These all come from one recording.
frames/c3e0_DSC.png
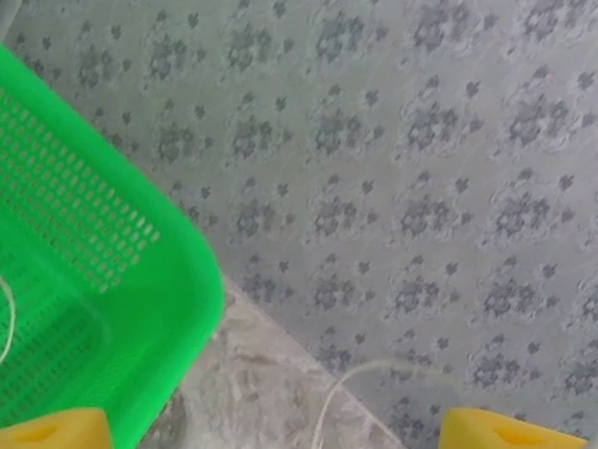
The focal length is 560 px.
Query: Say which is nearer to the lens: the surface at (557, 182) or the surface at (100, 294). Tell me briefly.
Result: Looks like the surface at (100, 294).
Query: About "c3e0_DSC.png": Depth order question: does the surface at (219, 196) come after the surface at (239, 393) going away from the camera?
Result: Yes.
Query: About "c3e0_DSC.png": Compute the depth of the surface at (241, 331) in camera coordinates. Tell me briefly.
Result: Close to 19.9 inches.
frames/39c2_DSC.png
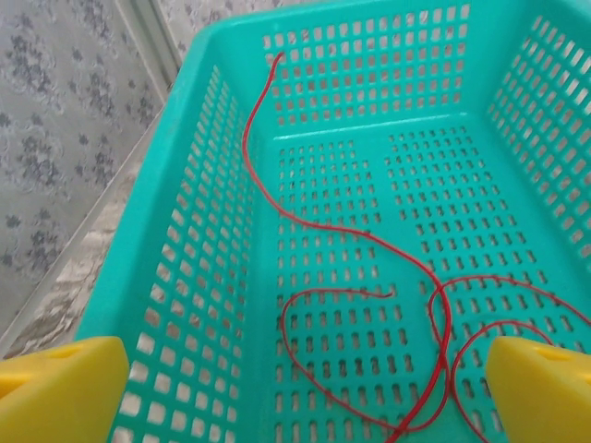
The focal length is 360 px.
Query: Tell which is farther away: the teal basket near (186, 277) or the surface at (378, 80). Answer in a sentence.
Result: The surface at (378, 80) is further away.
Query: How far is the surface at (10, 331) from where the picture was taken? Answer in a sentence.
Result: I'd say 11.5 inches.
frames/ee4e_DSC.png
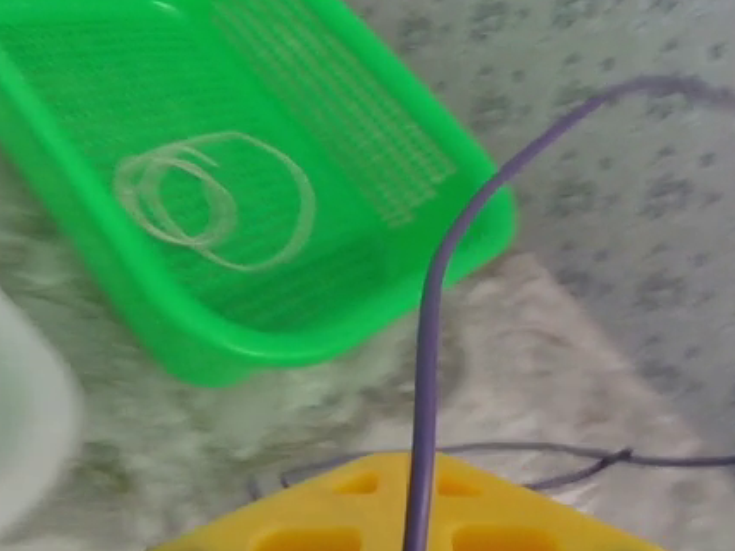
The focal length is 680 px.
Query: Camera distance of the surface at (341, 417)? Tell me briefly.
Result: Somewhere near 15.6 inches.
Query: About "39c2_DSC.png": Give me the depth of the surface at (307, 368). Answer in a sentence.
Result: That's 8.2 inches.
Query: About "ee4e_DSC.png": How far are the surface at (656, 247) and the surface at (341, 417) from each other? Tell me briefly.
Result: ~13.7 inches
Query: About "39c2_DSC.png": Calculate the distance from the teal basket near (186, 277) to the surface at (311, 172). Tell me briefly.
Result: Estimated: 6.6 inches.
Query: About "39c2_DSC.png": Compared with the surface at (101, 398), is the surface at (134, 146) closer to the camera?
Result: No.
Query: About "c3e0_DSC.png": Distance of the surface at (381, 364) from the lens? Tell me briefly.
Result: Approximately 24.3 inches.
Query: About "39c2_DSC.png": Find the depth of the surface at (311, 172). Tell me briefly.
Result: Depth: 12.2 inches.
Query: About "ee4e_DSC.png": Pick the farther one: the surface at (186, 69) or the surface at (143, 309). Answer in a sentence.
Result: That's the surface at (186, 69).
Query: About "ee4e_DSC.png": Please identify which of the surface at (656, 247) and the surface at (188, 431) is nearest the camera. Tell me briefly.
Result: The surface at (188, 431), by the look of it.
